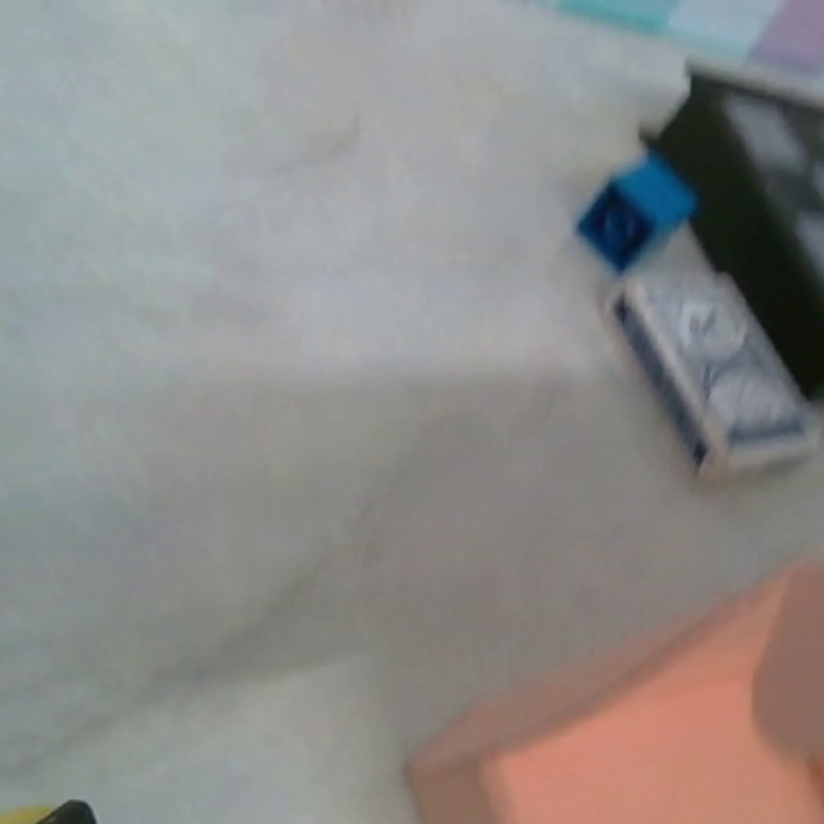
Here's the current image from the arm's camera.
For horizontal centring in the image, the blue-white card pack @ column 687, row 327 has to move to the left.
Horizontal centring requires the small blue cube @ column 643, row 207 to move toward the left.
